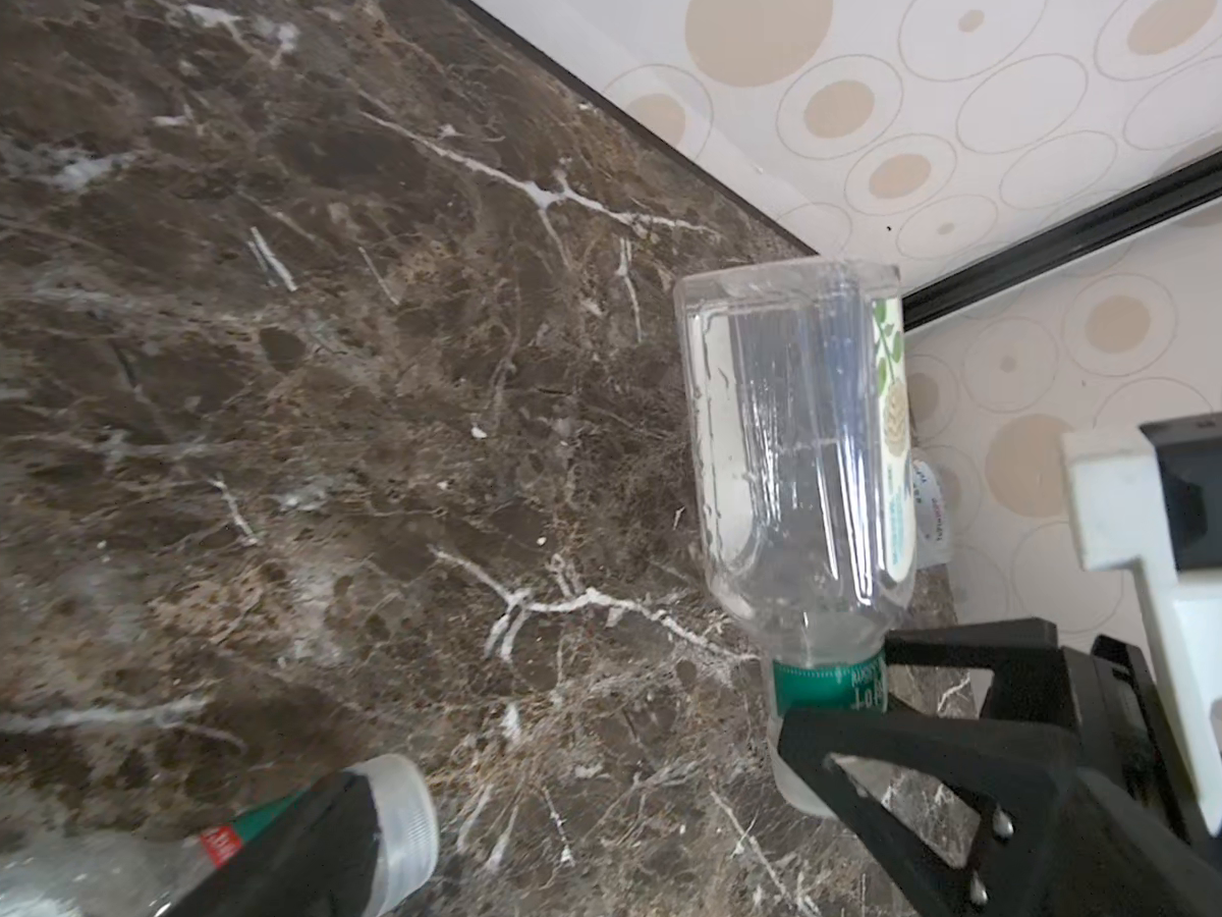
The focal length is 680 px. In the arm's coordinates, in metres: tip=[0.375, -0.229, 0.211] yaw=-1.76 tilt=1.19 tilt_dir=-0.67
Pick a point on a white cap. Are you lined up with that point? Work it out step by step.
White cap: at (408, 821)
Going straight down, the gripper lands at: (200, 828)
Offset right in the picture ≈ 0.040 m
Offset up in the picture ≈ 0.000 m
Picture right, in the arm's axes = (cos(yaw), sin(yaw)) = (cos(-1.76), sin(-1.76)) = (-0.188, -0.982)
Picture up, in the arm's axes = (-sin(yaw), cos(yaw)) = (0.982, -0.188)
Move = offset right × picture right + offset up × picture up = 0.040 × (-0.188, -0.982) + 0.000 × (0.982, -0.188) = (-0.008, -0.039) m
Goal = tip + move = (0.375, -0.229) + (-0.008, -0.039) = (0.367, -0.268) m
Length of the move = √((-0.008)² + (-0.039)²) = 0.040 m
Lined up (within 0.02 m)? 0.040 ≥ 0.02, so no
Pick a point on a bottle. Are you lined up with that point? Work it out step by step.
Bottle: at (789, 333)
Going straight down, the gripper lands at: (200, 828)
Offset right in the picture ≈ 0.042 m
Offset up in the picture ≈ 0.103 m
Picture right, in the arm's axes = (cos(yaw), sin(yaw)) = (cos(-1.76), sin(-1.76)) = (-0.188, -0.982)
Picture up, in the arm's axes = (-sin(yaw), cos(yaw)) = (0.982, -0.188)
Move = offset right × picture right + offset up × picture up = 0.042 × (-0.188, -0.982) + 0.103 × (0.982, -0.188) = (0.093, -0.061) m
Goal = tip + move = (0.375, -0.229) + (0.093, -0.061) = (0.468, -0.290) m
Length of the move = √(0.093² + (-0.061)²) = 0.111 m
Lined up (within 0.02 m)? 0.111 ≥ 0.02, so no
